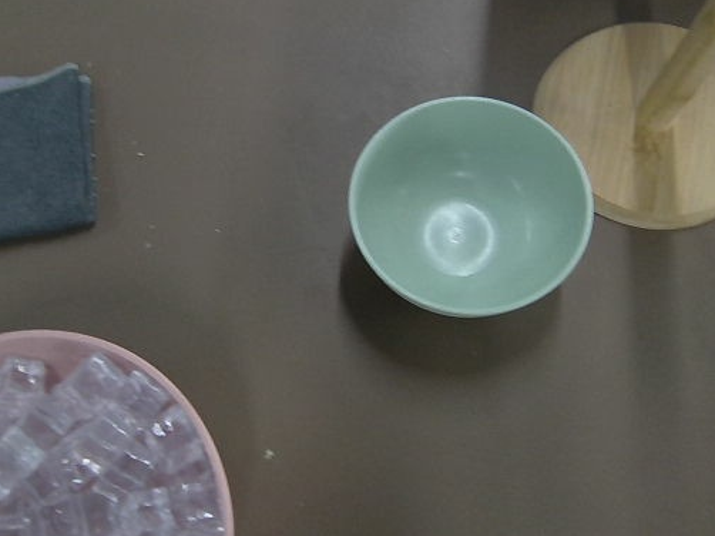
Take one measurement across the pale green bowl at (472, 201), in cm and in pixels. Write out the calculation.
Real span: about 13.5 cm
Opposite edges: (349, 206), (593, 206)
Apparent span = 593 - 349 = 244 px
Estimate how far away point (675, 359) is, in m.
0.389
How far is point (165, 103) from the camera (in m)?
0.465
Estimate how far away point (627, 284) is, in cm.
40.5
